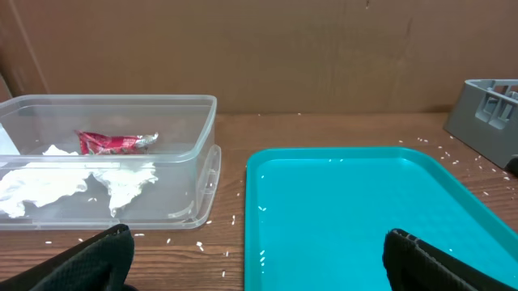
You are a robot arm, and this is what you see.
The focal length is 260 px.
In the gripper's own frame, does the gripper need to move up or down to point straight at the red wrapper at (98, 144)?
down

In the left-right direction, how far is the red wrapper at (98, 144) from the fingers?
left by 0.252 m

